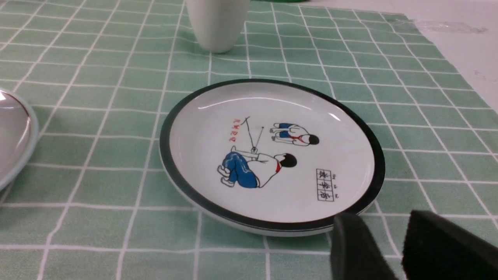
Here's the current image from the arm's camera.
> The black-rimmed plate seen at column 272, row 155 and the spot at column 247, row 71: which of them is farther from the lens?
the spot at column 247, row 71
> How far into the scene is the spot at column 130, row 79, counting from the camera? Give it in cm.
37.8 centimeters
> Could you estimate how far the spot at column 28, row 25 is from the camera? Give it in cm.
43.4 centimeters
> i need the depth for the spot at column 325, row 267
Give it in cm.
24.1 centimeters
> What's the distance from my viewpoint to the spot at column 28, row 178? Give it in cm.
26.8 centimeters
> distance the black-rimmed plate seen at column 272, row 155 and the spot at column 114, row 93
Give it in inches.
6.9 inches
